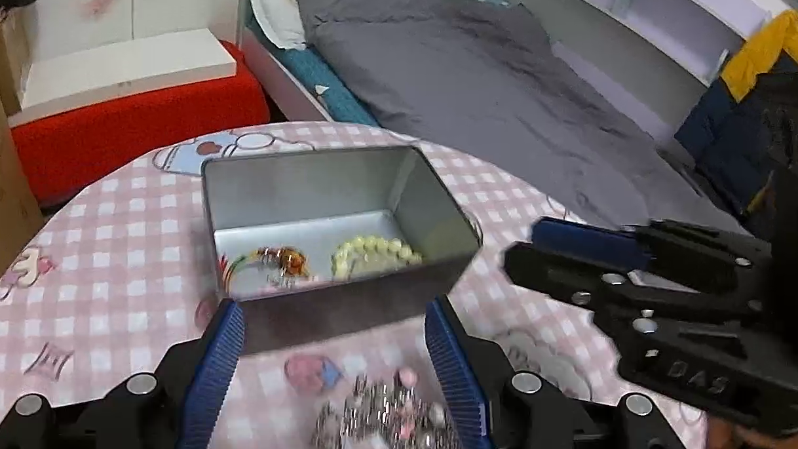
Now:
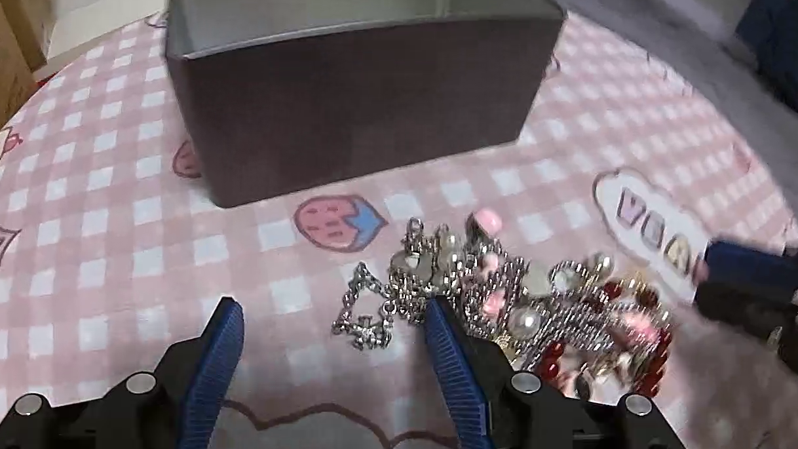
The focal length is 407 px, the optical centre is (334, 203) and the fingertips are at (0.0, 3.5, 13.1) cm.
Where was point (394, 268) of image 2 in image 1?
[347, 406]
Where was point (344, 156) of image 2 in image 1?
[317, 327]
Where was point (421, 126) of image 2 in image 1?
[371, 315]
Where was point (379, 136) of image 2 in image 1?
[341, 316]
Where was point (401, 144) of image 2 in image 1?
[356, 324]
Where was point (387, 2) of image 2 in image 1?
[356, 196]
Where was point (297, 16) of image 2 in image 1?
[290, 207]
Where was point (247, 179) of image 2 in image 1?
[251, 337]
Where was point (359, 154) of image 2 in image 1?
[327, 326]
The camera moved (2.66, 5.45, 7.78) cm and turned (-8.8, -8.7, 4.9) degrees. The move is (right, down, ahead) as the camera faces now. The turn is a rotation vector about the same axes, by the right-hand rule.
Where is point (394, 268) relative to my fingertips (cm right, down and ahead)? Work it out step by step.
Same point in image 1: (347, 406)
Lens distortion: too large to triangulate
Depth by eye ≈ 13.5 cm
Right of the camera = (x - centre x) * depth / focal length = (394 - 334) * 13.5 / 407 = 2.0 cm
Down from the camera = (y - centre y) * depth / focal length = (268 - 203) * 13.5 / 407 = 2.2 cm
Offset = (right, down, depth) - fingertips = (2.0, 2.2, 13.5) - (0.0, 3.5, 13.1) = (2.0, -1.3, 0.4) cm
Between the fingers? maybe
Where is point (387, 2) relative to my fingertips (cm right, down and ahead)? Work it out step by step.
Same point in image 1: (356, 196)
Lens distortion: too large to triangulate
Depth by eye ≈ 19.7 cm
Right of the camera ≈ 2.8 cm
Down from the camera ≈ -10.7 cm
Offset = (right, down, depth) - fingertips = (2.8, -10.7, 19.7) - (0.0, 3.5, 13.1) = (2.8, -14.2, 6.6) cm
Between the fingers? no
